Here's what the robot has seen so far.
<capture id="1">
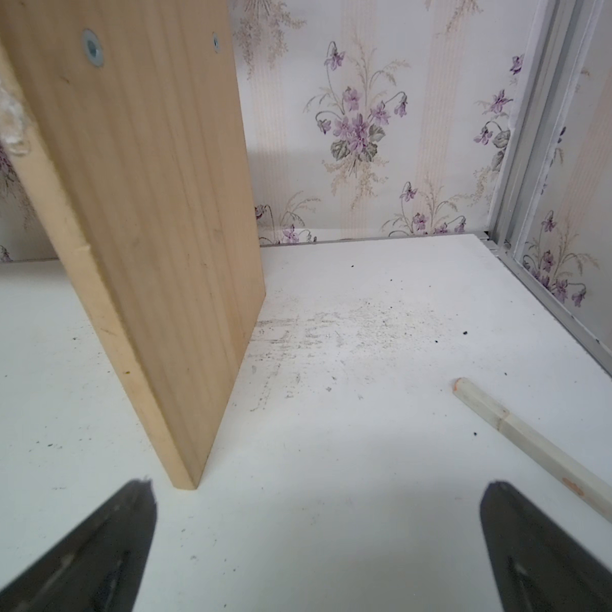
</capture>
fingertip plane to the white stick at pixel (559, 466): 0.08 m
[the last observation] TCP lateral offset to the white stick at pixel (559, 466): right: 0.15 m
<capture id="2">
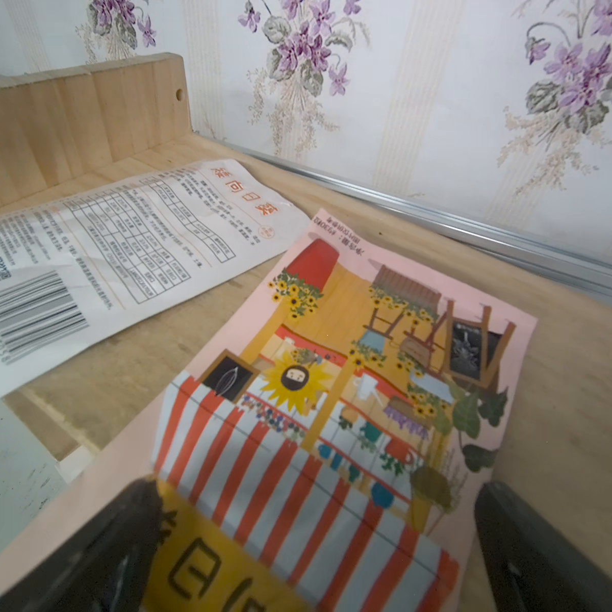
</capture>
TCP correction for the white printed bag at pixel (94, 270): left: 0.10 m / up: 0.03 m
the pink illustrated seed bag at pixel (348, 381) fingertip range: 0.05 m
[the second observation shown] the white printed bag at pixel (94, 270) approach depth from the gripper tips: 0.09 m
